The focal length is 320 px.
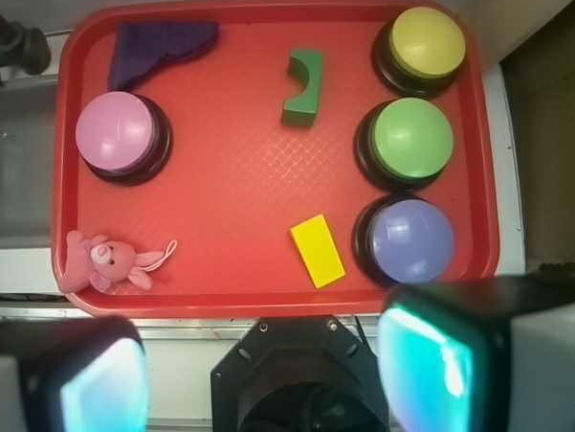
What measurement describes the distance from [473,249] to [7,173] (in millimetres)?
467

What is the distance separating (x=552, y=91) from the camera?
28.4 centimetres

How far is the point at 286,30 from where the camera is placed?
12.40 inches

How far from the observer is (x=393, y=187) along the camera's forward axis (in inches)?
11.63

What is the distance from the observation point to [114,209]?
0.284 metres

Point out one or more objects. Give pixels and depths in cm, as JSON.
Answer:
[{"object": "green button", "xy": [412, 137], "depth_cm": 27.6}, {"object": "red tray", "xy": [265, 302], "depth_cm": 28.2}, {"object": "small dark green block", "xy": [311, 88], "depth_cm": 27.5}]

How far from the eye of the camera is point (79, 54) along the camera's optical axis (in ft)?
0.955

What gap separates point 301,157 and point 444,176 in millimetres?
142

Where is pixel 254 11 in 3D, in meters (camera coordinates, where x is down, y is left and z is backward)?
(-0.202, 0.031, -0.304)

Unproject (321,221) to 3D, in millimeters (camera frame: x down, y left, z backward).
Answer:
(5, -30, -278)

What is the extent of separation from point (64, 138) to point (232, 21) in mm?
200

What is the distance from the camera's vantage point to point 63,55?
28.5 centimetres

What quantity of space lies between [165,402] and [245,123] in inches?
10.70

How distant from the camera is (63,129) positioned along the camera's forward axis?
277 mm

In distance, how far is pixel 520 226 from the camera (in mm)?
321
